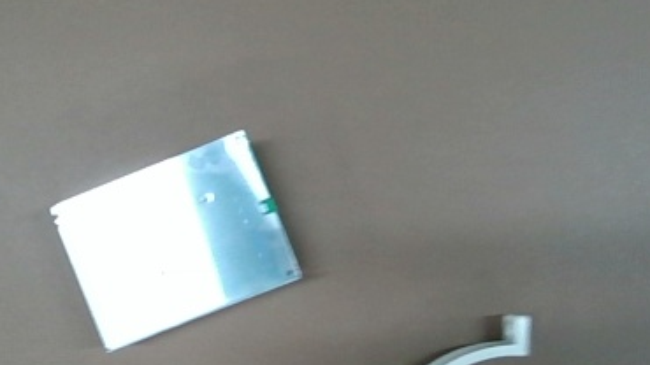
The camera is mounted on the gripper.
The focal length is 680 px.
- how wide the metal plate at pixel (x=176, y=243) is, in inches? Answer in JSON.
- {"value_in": 5.1}
